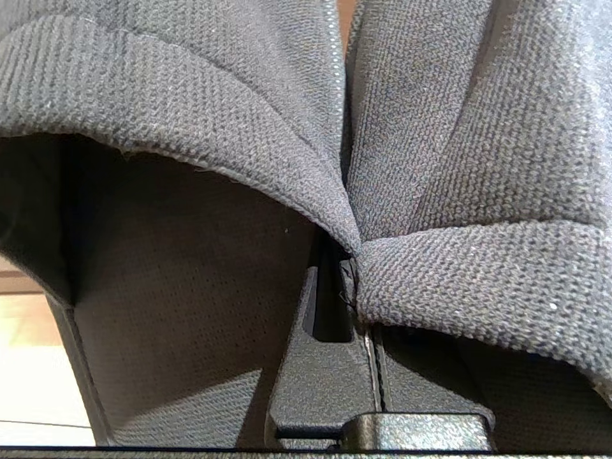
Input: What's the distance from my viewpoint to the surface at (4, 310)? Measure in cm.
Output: About 85.0 centimeters
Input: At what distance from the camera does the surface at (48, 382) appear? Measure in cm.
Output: About 75.7 centimeters
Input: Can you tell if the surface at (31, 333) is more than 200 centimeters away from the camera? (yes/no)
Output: No
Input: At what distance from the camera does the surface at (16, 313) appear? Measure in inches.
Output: About 33.3 inches
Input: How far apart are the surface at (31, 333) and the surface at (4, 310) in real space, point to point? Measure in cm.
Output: About 8.9 centimeters
